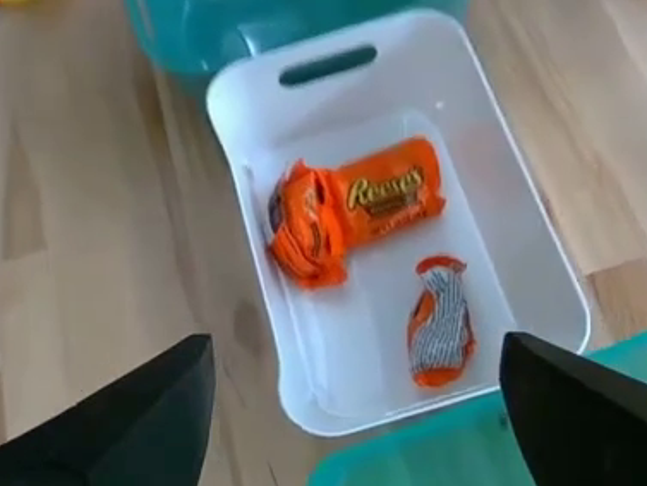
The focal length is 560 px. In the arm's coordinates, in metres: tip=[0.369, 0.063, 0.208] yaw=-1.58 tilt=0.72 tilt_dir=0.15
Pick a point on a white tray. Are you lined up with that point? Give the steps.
White tray: pixel (417, 91)
Where the gripper would land if it went straight down: (382, 414)
Gap right in the image ≈ 0.028 m
Gap up in the image ≈ 0.194 m
Image right, in the arm's axes = (cos(yaw), sin(yaw)) = (cos(-1.58), sin(-1.58)) = (-0.009, -1.000)
Image up, in the arm's axes = (-sin(yaw), cos(yaw)) = (1.000, -0.009)
Move = gap right * image right + gap up * image up = 0.028 * (-0.009, -1.000) + 0.194 * (1.000, -0.009) = (0.194, -0.030) m
Goal = tip + move = (0.369, 0.063) + (0.194, -0.030) = (0.563, 0.033) m
Distance to move = sqrt(0.194^2 + (-0.030)^2) = 0.196 m
Lined up (within 0.02 m)? 0.196 >= 0.02, so no
